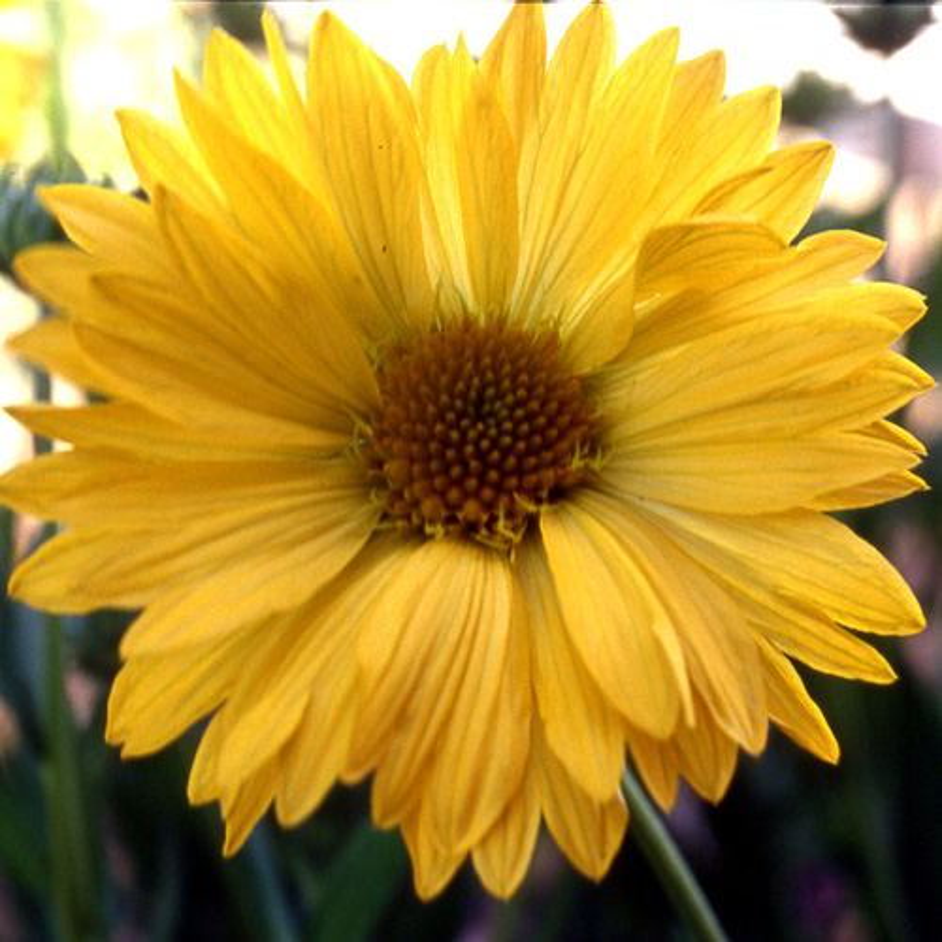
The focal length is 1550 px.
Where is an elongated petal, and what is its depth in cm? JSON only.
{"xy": [372, 164], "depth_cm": 12.6}
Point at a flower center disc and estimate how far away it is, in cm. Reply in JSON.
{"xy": [479, 430], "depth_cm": 14.2}
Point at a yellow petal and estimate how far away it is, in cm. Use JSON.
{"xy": [605, 204], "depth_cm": 13.0}
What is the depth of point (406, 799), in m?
0.111
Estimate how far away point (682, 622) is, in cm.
11.5
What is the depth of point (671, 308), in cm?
12.8
